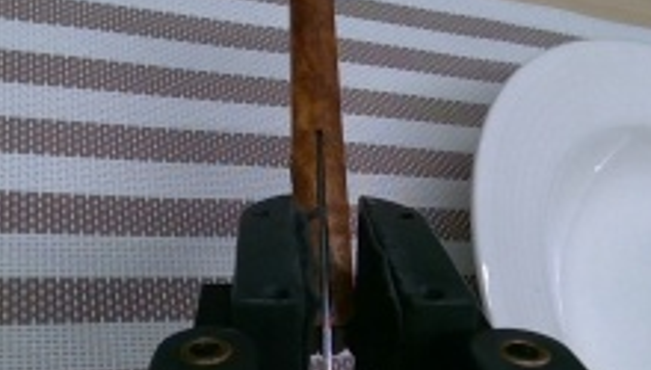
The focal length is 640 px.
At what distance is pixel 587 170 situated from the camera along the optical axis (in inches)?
8.28

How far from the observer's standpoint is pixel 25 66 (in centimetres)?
17.1

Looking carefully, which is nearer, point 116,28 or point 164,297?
point 164,297

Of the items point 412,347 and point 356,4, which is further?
point 356,4

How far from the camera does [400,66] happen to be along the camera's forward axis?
0.235 m

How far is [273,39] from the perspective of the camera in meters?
0.216

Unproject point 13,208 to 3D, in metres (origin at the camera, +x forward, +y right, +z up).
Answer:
(0.149, -0.075, -0.006)

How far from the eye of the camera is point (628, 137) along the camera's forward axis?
22.1cm

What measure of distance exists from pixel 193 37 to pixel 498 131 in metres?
0.096

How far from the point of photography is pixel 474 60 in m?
0.255

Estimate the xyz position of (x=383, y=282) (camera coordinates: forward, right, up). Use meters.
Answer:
(0.087, 0.008, -0.013)

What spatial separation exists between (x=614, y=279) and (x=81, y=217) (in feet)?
0.527

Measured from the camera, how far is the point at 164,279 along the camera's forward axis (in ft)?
0.507

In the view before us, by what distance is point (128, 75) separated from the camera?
0.603 feet

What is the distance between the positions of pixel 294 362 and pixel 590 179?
16.4 centimetres

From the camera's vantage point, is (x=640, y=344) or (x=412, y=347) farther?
(x=640, y=344)

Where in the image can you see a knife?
(315, 90)

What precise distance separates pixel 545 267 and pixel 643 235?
0.232ft
